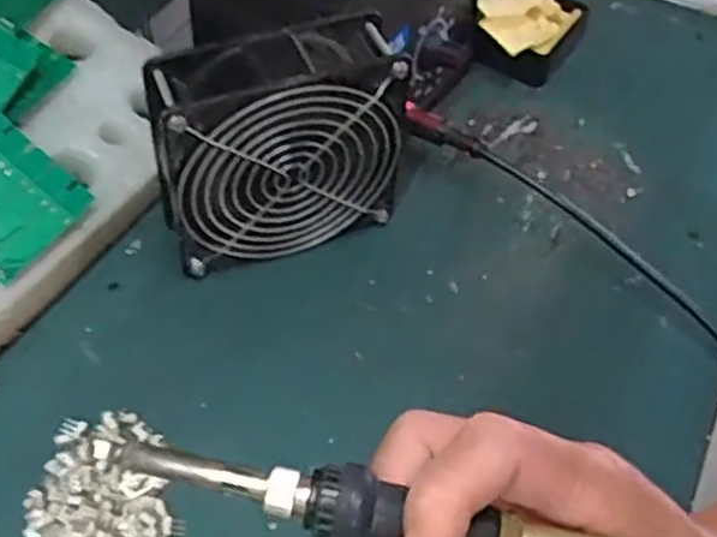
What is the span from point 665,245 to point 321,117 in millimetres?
218

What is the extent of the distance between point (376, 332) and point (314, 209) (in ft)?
0.23

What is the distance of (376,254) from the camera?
1.511 ft

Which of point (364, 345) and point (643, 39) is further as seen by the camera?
point (643, 39)

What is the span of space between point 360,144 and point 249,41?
7.5 centimetres

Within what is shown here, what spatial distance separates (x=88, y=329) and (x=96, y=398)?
39 millimetres

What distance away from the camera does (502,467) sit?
225mm

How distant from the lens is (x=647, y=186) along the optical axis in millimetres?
511

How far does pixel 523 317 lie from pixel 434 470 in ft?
0.77

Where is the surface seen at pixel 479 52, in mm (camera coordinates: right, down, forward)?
(78, -139, 538)

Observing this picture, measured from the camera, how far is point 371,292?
1.468ft

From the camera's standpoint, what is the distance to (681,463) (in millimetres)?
408

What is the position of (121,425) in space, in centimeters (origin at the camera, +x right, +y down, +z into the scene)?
(-10.8, 7.1, 38.8)

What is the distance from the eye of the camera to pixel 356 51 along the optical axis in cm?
40.0

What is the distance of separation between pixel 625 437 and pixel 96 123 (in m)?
0.31

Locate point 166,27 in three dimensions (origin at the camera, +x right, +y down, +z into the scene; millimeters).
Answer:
(-121, -151, 513)

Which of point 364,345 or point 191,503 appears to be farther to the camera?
point 364,345

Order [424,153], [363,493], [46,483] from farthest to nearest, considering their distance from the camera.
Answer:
[424,153] → [46,483] → [363,493]

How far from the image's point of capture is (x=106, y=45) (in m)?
0.48

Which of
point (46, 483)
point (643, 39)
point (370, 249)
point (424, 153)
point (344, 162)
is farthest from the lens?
point (643, 39)

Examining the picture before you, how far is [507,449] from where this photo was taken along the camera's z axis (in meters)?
0.23

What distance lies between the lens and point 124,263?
1.472 feet
